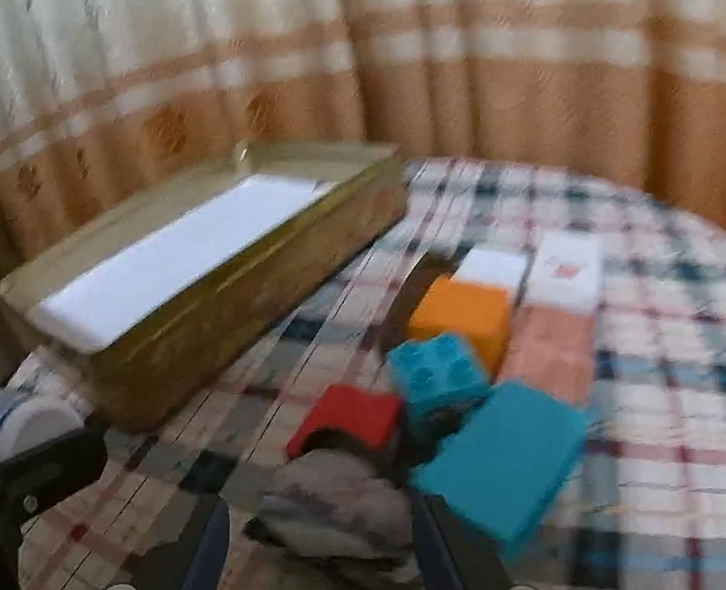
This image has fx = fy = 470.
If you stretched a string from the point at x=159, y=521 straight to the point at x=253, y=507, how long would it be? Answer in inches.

1.7 in or so.

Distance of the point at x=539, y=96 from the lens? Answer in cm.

About 44.0 cm from the camera.

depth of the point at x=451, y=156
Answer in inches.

20.4 in from the camera.

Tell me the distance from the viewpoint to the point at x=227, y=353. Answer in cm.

Roughly 24.5 cm.

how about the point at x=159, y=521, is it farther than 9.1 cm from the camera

Yes

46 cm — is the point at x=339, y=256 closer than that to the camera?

Yes

